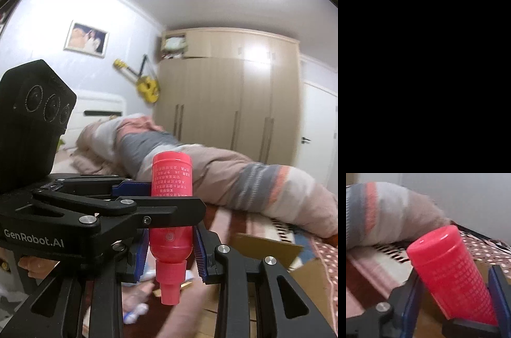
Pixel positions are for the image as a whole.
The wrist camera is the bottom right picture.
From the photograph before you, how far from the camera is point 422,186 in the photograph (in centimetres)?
275.2

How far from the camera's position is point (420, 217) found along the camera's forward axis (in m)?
0.735

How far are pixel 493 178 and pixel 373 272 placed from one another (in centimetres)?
182.5

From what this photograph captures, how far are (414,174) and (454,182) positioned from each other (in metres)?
0.819

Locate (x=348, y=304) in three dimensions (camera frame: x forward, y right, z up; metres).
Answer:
(0.439, -0.198, -0.127)

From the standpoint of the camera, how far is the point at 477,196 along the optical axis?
212.5 cm

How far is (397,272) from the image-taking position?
0.611 meters

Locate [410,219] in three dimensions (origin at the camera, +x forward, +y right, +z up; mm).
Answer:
(709, -68, 131)

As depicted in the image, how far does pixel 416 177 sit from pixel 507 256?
2407mm

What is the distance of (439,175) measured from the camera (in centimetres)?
246.1

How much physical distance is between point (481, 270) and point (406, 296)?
0.983 ft

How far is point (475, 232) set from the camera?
90.07 inches

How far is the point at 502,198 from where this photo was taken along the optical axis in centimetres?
189.9

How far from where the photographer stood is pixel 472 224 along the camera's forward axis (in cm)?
228.9

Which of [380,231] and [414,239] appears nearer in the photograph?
[380,231]

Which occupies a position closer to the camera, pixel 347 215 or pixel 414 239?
pixel 347 215

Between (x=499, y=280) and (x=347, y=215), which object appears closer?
(x=499, y=280)
